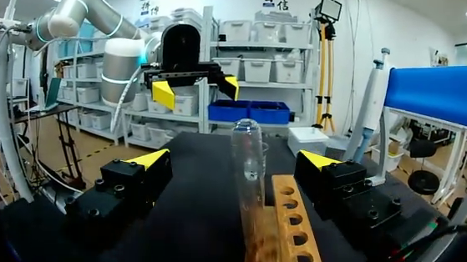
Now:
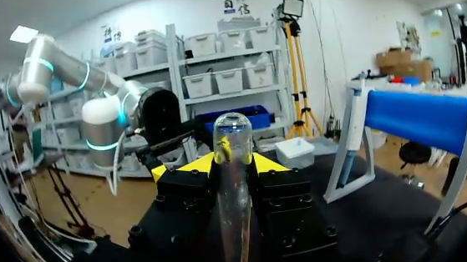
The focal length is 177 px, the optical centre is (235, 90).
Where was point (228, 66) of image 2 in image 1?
[259, 56]
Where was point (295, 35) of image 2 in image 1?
[329, 38]
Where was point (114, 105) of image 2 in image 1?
[138, 46]
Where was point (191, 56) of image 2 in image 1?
[224, 40]
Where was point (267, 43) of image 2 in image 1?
[301, 41]
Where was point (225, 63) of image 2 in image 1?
[256, 53]
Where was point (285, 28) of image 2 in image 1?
[320, 30]
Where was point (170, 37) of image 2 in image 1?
[206, 19]
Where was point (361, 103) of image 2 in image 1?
[382, 76]
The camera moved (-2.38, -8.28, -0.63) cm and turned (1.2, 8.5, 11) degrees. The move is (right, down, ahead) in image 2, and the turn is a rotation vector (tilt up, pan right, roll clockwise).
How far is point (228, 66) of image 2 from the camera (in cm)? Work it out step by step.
Same point in image 1: (259, 56)
Lens distortion: small
Without the rotation = (259, 56) rotated by (-1.2, -8.5, -11) degrees = (226, 59)
Parallax in y = 59 - 66 = -7 px, too small to triangulate
Estimated depth ~ 216.7 cm
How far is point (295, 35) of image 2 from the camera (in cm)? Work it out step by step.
Same point in image 1: (329, 38)
Lens distortion: too large to triangulate
Estimated depth ~ 192.3 cm
